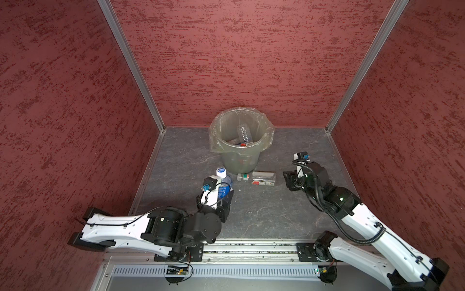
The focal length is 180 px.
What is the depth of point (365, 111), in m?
0.924
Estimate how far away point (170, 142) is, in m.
1.165
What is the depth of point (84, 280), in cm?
65.5
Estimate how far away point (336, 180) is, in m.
0.987
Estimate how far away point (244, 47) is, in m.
0.844
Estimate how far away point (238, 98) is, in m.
1.078
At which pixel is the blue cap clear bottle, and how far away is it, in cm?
(244, 135), 95.0 cm
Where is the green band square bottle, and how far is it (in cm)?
(258, 178), 99.0 cm
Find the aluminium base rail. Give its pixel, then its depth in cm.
(233, 254), 76.9 cm
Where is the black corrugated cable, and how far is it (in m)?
(382, 229), 0.417 m
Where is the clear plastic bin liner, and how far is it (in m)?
(251, 133), 0.982 m
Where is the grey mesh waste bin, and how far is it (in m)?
(251, 133), 0.982 m
